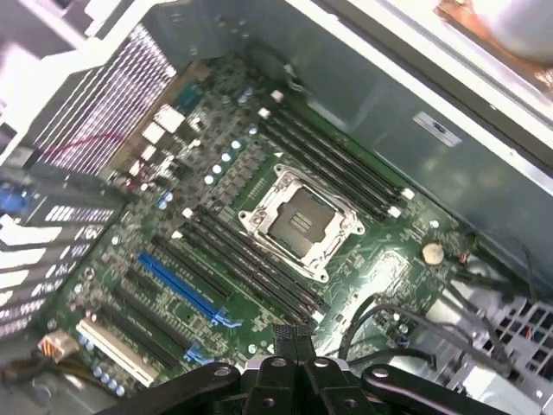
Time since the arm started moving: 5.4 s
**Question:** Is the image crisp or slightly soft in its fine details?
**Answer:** Slightly soft

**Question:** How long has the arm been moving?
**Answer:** 5.4 s

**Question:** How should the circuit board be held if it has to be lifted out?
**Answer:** By its edges, avoiding the components

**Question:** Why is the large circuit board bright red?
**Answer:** It isn't red; it's green

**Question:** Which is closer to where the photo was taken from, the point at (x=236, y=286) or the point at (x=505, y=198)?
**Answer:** The point at (x=505, y=198)

